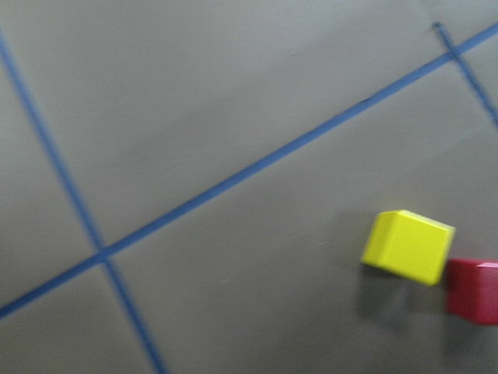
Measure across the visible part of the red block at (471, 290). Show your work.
Physical size ≈ 5.3 cm
Endpoints: (471, 259), (471, 322)
Size in the image = 322 − 259 = 63 px
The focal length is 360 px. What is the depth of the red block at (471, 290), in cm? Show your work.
Distance = focal length × physical size ÷ size in the image = 360 × 5.3 ÷ 63 = 30.3 cm
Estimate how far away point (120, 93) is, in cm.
36.9
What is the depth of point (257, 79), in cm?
37.0
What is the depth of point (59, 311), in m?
0.345
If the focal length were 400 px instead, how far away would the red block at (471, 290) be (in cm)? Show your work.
Distance = focal length × physical size ÷ size in the image = 400 × 5.3 ÷ 63 = 33.7 cm
